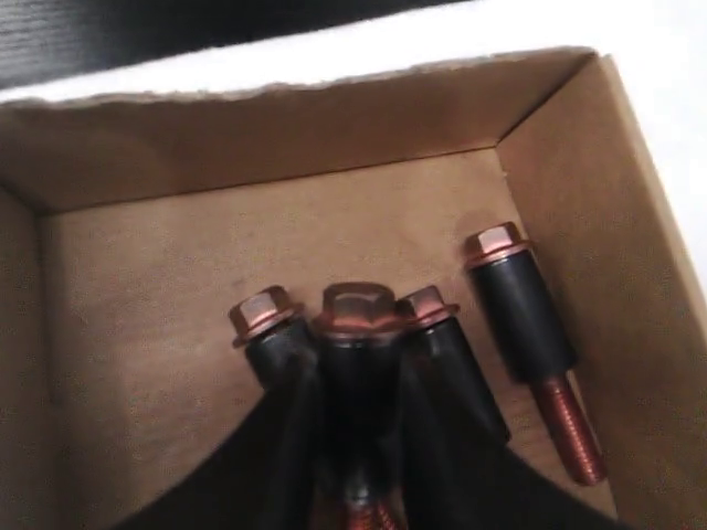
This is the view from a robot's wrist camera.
Q: Which way should a virtual pan shift the view, left or right, so that the cardboard box at <126, 267> drifts toward the edge?
A: right
Q: If this photo were printed on thin paper and viewed from the printed side, on which side would the cardboard box at <126, 267> be: right or left?
A: left
